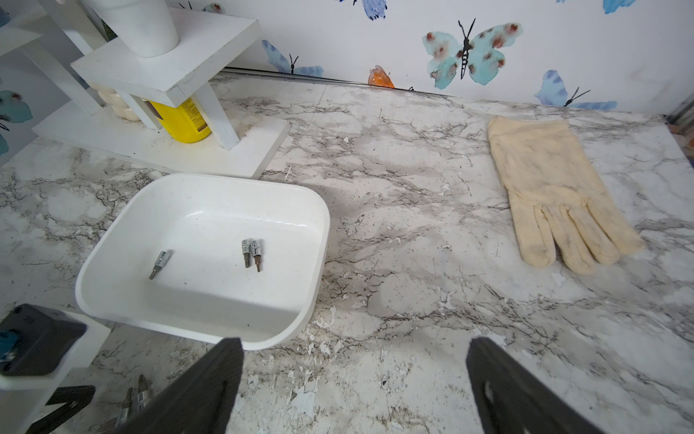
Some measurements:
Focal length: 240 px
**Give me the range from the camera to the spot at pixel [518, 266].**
291 mm

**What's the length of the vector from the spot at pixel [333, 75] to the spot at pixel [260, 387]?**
524 mm

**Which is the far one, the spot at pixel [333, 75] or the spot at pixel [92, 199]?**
the spot at pixel [333, 75]

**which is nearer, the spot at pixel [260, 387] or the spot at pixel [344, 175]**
the spot at pixel [260, 387]

